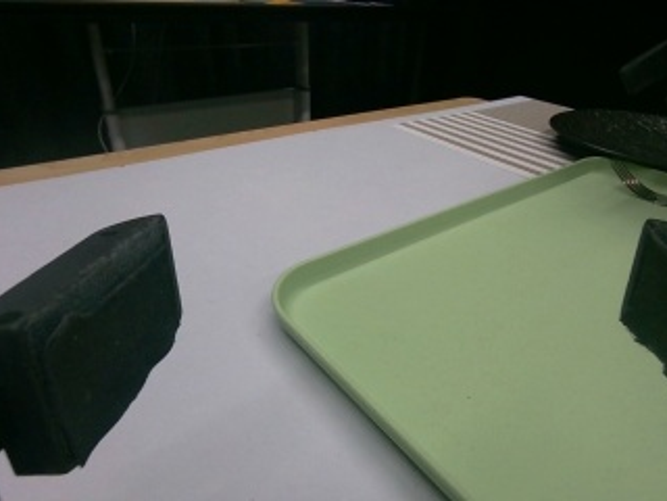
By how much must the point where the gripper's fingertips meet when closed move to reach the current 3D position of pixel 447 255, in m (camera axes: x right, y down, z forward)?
(0.059, 0.008, 0.177)

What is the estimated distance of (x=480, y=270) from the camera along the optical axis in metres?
0.271

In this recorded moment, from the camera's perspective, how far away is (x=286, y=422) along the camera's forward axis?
18.2 cm

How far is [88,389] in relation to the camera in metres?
0.065

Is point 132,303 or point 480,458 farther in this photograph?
point 480,458

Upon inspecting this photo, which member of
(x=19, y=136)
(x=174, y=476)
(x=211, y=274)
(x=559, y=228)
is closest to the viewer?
(x=174, y=476)

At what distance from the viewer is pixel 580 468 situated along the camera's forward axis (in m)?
0.159

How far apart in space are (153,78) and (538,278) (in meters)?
1.773

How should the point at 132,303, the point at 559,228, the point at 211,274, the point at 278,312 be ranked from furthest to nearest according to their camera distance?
1. the point at 559,228
2. the point at 211,274
3. the point at 278,312
4. the point at 132,303

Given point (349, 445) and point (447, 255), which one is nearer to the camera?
point (349, 445)

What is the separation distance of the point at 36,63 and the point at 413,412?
1.626m

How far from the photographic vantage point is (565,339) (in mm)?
219

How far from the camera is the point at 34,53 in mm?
1377

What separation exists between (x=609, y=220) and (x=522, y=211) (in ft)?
0.222

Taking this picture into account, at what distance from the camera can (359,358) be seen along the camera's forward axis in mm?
209

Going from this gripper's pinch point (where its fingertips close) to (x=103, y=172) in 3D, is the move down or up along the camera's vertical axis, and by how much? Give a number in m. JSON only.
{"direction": "up", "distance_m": 0.062}

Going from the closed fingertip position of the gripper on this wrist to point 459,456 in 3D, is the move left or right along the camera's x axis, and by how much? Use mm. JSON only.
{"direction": "right", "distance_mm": 34}

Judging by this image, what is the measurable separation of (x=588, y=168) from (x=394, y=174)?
0.188 metres

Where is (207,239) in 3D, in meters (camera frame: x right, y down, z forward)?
(-0.082, -0.008, 0.306)

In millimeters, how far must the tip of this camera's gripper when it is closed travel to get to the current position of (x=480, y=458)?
108

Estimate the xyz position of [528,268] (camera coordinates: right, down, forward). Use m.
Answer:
(0.122, 0.011, 0.274)

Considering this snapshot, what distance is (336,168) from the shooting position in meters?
0.424

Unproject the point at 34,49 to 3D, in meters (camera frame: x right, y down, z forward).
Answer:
(-0.862, -0.583, 1.374)

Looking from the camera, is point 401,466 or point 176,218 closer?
point 401,466

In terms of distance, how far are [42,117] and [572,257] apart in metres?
1.611

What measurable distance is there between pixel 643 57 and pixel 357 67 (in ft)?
4.376

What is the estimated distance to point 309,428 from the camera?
179 mm
